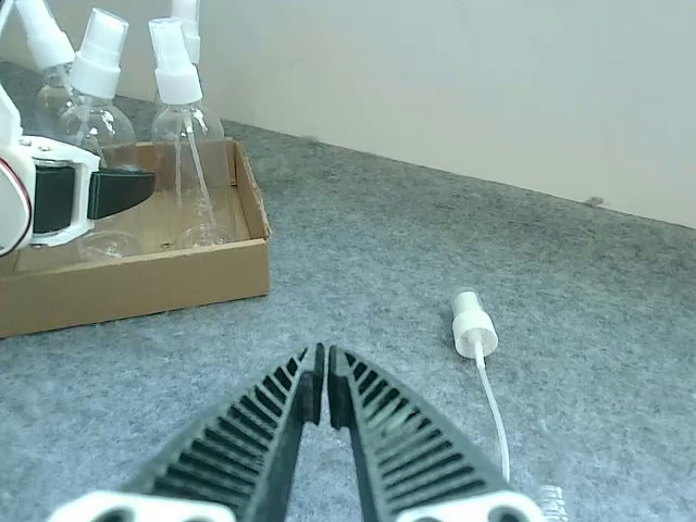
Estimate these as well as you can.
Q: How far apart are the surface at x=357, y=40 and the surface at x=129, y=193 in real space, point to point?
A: Roughly 25.2 centimetres
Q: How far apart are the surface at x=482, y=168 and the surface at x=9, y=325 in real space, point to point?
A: Roughly 36.1 centimetres
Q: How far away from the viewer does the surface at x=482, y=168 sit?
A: Roughly 43.5 centimetres
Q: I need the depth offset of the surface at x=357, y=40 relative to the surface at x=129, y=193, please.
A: Roughly 16.1 centimetres
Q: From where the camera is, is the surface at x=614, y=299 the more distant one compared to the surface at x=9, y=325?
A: Yes
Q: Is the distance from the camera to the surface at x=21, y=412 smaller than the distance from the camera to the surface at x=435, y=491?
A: No
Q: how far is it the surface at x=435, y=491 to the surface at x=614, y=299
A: Roughly 28.1 centimetres
